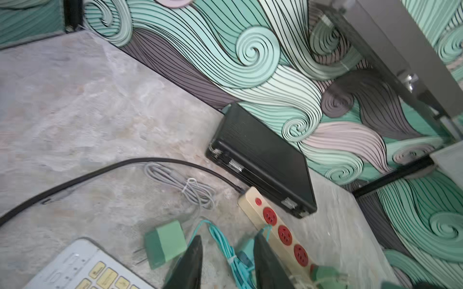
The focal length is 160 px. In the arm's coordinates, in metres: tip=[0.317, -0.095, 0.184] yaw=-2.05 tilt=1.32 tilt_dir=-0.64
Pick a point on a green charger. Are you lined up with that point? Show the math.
Green charger: at (164, 241)
Spot straight below the gripper: (153, 286)
Error right in the picture ≈ -0.005 m (as if seen from straight overhead; perspective puts the point's pixel right of the landing spot)
Error up in the picture ≈ 0.039 m
Picture right, in the arm's axes = (cos(yaw), sin(yaw)) = (cos(-2.05), sin(-2.05)) = (-0.461, -0.887)
Picture up, in the arm's axes = (-sin(yaw), cos(yaw)) = (0.887, -0.461)
Move = error right × picture right + error up × picture up = -0.005 × (-0.461, -0.887) + 0.039 × (0.887, -0.461) = (0.037, -0.014) m
New position = tip + move = (0.317, -0.095) + (0.037, -0.014) = (0.354, -0.109) m
Distance to move = √(0.037² + (-0.014)²) = 0.040 m
Lined up (within 0.02 m)? 0.040 ≥ 0.02, so no
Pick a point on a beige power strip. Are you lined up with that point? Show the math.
Beige power strip: at (291, 253)
Spot straight below the gripper: (153, 286)
Error right in the picture ≈ 0.237 m
Error up in the picture ≈ 0.059 m
Picture right, in the arm's axes = (cos(yaw), sin(yaw)) = (cos(-2.05), sin(-2.05)) = (-0.461, -0.887)
Picture up, in the arm's axes = (-sin(yaw), cos(yaw)) = (0.887, -0.461)
Move = error right × picture right + error up × picture up = 0.237 × (-0.461, -0.887) + 0.059 × (0.887, -0.461) = (-0.057, -0.237) m
New position = tip + move = (0.317, -0.095) + (-0.057, -0.237) = (0.260, -0.332) m
Distance to move = √((-0.057)² + (-0.237)²) = 0.244 m
Lined up (within 0.02 m)? 0.244 ≥ 0.02, so no
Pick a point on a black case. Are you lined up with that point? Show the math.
Black case: at (246, 148)
Spot straight below the gripper: (153, 286)
Error right in the picture ≈ 0.119 m
Error up in the picture ≈ 0.233 m
Picture right, in the arm's axes = (cos(yaw), sin(yaw)) = (cos(-2.05), sin(-2.05)) = (-0.461, -0.887)
Picture up, in the arm's axes = (-sin(yaw), cos(yaw)) = (0.887, -0.461)
Move = error right × picture right + error up × picture up = 0.119 × (-0.461, -0.887) + 0.233 × (0.887, -0.461) = (0.152, -0.213) m
New position = tip + move = (0.317, -0.095) + (0.152, -0.213) = (0.469, -0.308) m
Distance to move = √(0.152² + (-0.213)²) = 0.262 m
Lined up (within 0.02 m)? 0.262 ≥ 0.02, so no
